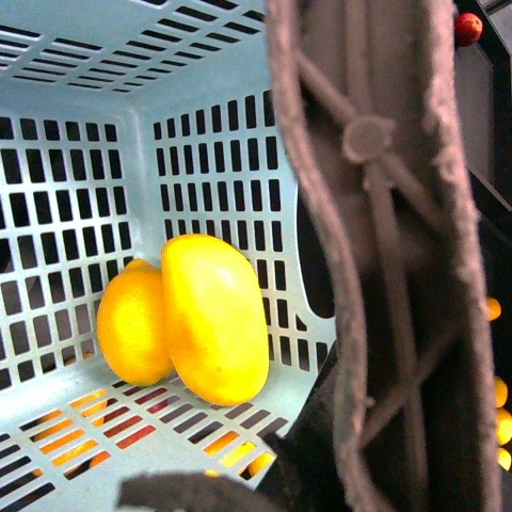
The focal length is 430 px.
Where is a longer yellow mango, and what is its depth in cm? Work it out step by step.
Location: (216, 324)
Opposite edges: (165, 322), (265, 316)
Size in pixels = √((265 - 165)² + (322 - 316)²) = 100 px
Real size ≈ 6.3 cm
Depth = focal length · real size / size in pixels = 430 · 6.3 / 100 = 27.1 cm
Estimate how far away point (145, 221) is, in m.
0.322
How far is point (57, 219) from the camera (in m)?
0.273
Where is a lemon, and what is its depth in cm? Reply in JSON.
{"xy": [130, 320], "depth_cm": 27.1}
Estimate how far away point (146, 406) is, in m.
0.274
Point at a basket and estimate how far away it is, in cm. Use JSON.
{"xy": [128, 133], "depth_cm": 31.4}
